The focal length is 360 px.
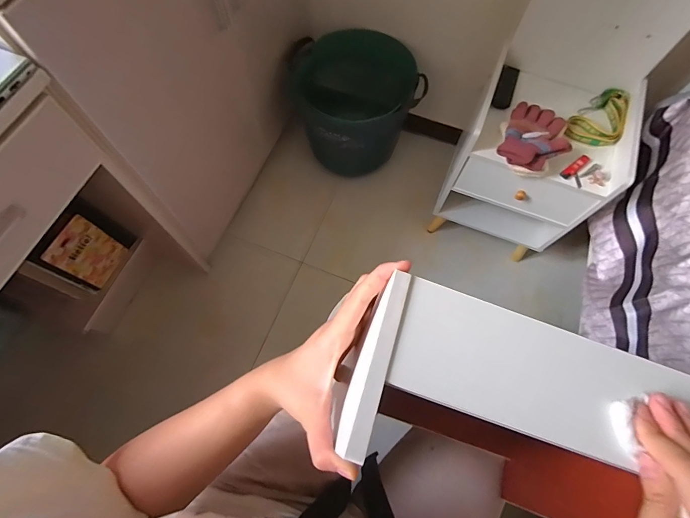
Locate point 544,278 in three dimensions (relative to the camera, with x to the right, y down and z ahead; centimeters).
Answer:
(61.4, 6.1, 112.0)

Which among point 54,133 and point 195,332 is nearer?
point 54,133

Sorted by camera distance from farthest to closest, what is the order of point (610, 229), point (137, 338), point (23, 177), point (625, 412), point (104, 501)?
point (137, 338) → point (610, 229) → point (23, 177) → point (104, 501) → point (625, 412)

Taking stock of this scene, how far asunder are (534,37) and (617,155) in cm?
31.9

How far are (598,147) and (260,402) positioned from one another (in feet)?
2.959

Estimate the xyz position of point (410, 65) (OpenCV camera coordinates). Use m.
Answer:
(0.176, -0.522, 0.982)

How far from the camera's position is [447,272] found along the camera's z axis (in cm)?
117.7

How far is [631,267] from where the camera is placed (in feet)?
2.517

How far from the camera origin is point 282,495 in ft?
1.391

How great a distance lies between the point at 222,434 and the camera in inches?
12.60

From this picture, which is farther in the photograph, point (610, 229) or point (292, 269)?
point (292, 269)

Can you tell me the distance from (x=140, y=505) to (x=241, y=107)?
2.753 ft

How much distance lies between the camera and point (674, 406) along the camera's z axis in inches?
9.67

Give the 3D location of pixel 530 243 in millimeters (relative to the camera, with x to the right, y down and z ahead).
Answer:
(520, -43, 1019)

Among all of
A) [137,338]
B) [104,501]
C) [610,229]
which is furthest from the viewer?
[137,338]

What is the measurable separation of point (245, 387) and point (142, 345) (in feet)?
3.145

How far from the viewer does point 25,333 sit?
96.4 centimetres

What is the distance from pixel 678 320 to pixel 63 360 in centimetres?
141.2

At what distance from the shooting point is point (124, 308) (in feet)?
3.444

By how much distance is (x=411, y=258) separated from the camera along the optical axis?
46.28 inches

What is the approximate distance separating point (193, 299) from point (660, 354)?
1.118 metres

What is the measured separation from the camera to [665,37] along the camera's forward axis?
0.713 metres

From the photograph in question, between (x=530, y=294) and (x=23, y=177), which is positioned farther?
(x=530, y=294)
